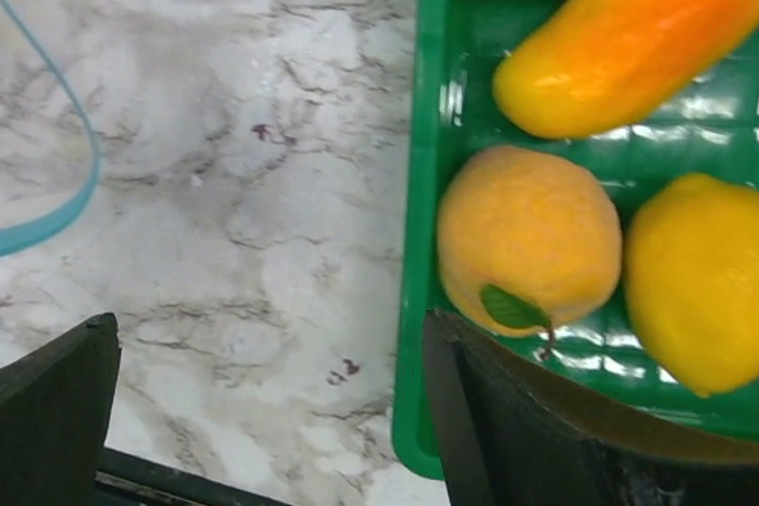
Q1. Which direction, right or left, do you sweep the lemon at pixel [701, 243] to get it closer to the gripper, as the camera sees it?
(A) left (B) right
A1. A

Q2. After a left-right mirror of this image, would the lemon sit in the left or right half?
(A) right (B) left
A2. B

